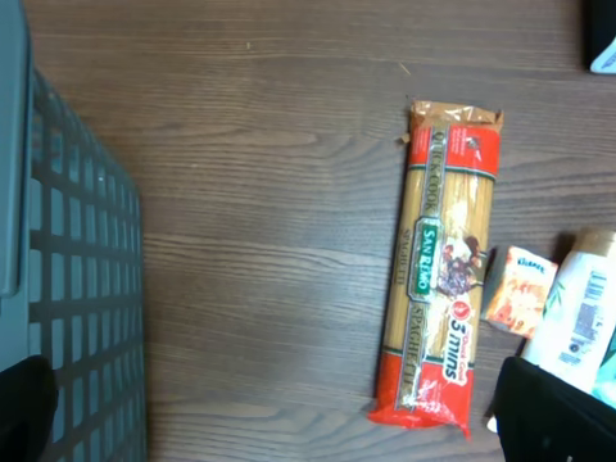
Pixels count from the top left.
what's the forward distance to the grey basket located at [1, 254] from the fingertips along the approach axis
6.7 centimetres.
What lateral offset separates the grey basket from the gripper's fingertips?
Left 10.2 centimetres.
Before grasping the gold cap, does the gripper need to go left?
No.
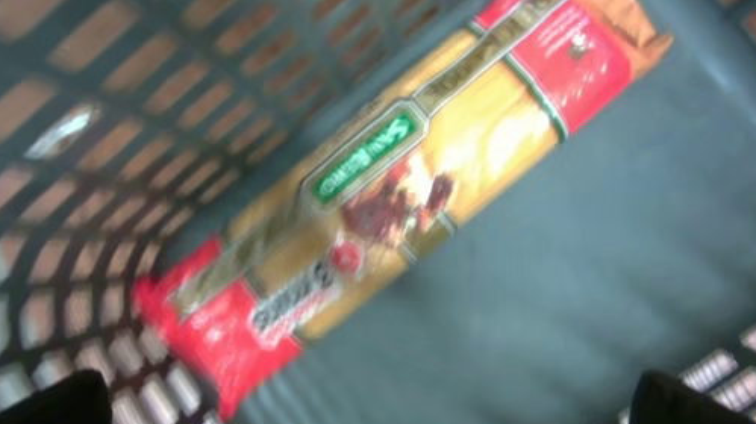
what's the forward distance to the packet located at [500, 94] from the fingertips along the approach axis
19.0 centimetres.
What lateral offset separates the packet from the gripper's fingertips?
Right 7.2 centimetres.
